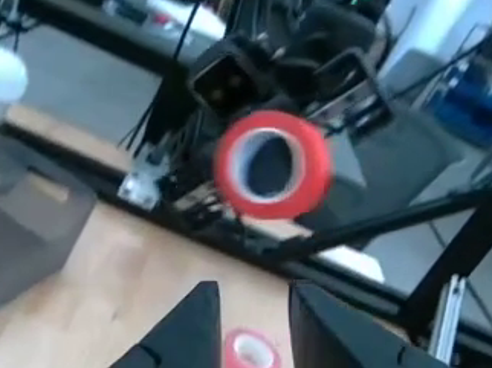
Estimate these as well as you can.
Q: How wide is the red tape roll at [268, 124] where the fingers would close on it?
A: Approximately 65 mm
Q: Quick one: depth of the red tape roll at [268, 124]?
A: Approximately 279 mm
